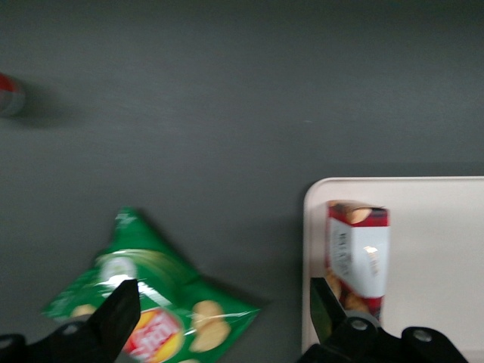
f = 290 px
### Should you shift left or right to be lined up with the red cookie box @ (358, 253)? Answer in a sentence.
To bring the tool in line with the red cookie box @ (358, 253), nudge it right.

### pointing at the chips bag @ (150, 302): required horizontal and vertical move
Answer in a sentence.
To aim the arm at the chips bag @ (150, 302), jog it 3.4 inches to the left and 3.8 inches down.

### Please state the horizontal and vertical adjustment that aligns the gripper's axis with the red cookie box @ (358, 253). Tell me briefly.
Go 5.1 inches to the right and 1.5 inches down.

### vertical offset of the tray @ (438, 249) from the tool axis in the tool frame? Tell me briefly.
Go 2.9 inches down.

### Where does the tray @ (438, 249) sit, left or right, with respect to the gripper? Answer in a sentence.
To grasp the tray @ (438, 249), the jaws have to slide right.

